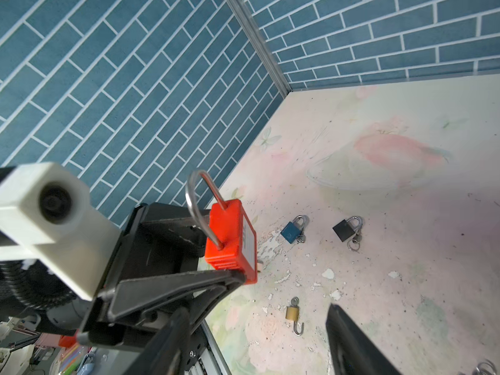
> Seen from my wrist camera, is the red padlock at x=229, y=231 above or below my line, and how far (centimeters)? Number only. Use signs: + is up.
1.4
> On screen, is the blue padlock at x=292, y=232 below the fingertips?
no
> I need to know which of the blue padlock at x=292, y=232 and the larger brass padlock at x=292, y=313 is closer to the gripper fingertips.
larger brass padlock
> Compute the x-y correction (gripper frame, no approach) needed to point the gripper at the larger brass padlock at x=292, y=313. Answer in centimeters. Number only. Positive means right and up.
[7.0, -25.8]
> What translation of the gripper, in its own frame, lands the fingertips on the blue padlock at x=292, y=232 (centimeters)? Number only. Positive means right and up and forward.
[8.6, -18.6, 31.7]
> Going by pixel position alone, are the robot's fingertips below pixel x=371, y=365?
no
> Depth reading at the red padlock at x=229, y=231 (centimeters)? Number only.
12.4
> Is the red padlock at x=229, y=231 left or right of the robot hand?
left
